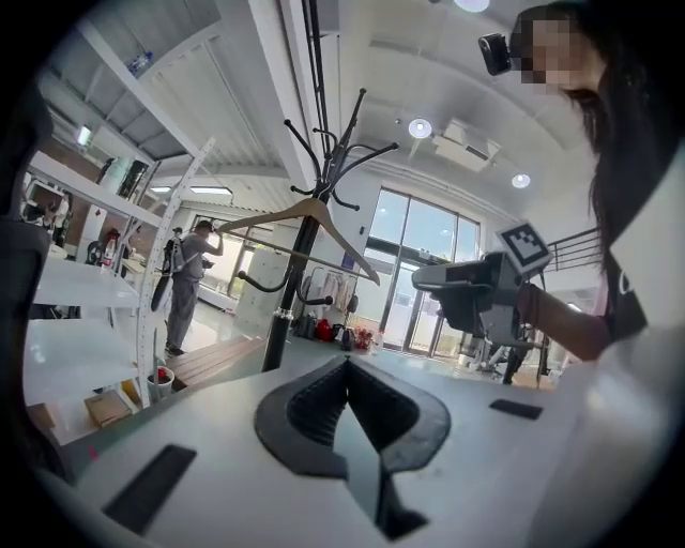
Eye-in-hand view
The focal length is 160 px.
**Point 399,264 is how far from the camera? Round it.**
165in.

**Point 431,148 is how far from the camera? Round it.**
139in.

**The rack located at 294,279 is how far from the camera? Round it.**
16in.

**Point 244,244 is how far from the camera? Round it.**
164in.

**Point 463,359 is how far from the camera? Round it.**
142in.

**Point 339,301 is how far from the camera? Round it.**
138in.

